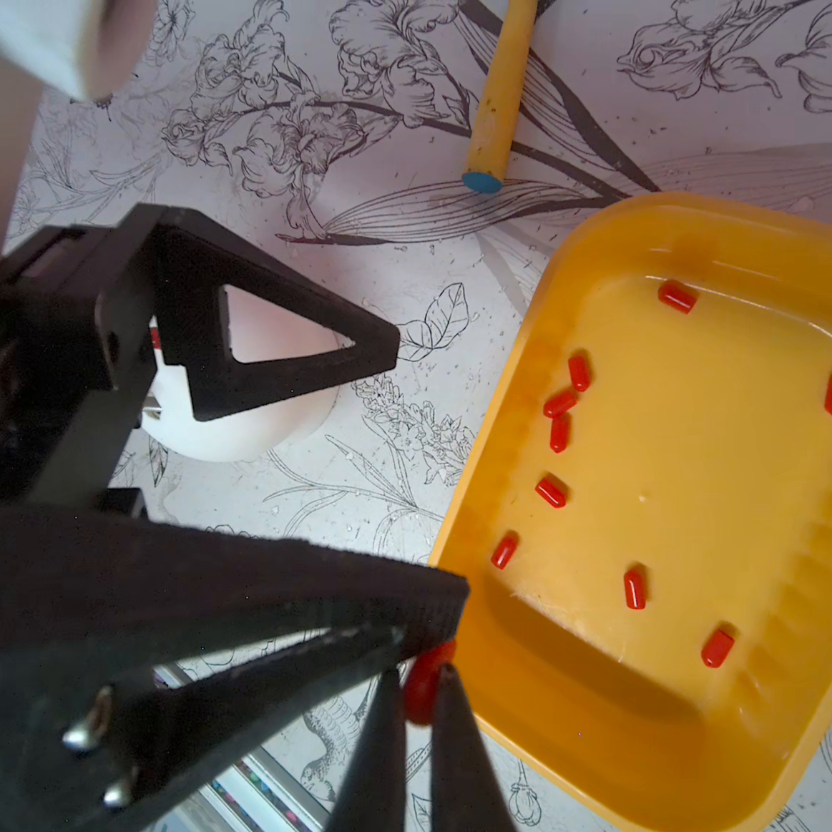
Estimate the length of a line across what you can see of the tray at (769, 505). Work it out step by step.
Physical size: about 24.3 cm
Edges: (545, 774), (830, 227)
Size in pixels = sqrt((830 - 545)^2 + (774 - 227)^2) = 617 px
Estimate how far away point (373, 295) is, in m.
0.335
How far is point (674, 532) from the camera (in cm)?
25.9
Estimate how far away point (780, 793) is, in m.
0.186
